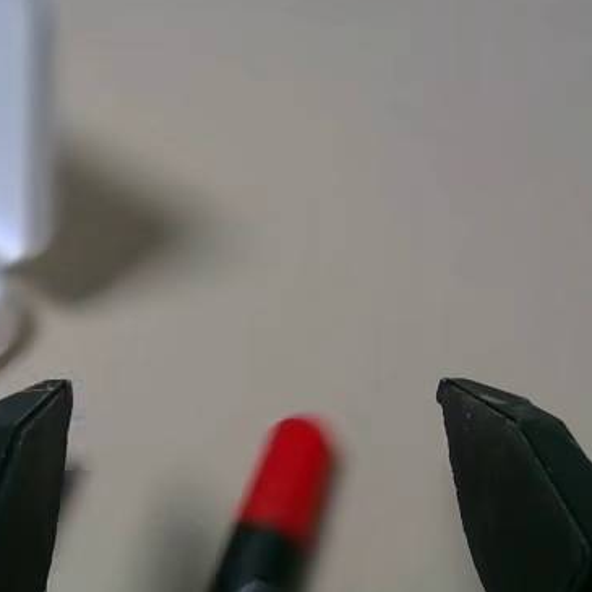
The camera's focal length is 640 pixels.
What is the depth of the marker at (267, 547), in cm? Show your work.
Physical span ≈ 1.7 cm
Edges: (232, 533), (304, 562)
Apparent span = √((304 − 232)² + (562 − 533)²) = 78 px
Distance = focal length × physical span / apparent span = 640 × 1.7 / 78 = 13.9 cm
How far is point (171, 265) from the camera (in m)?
0.210
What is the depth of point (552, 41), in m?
0.276
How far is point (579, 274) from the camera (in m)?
0.196
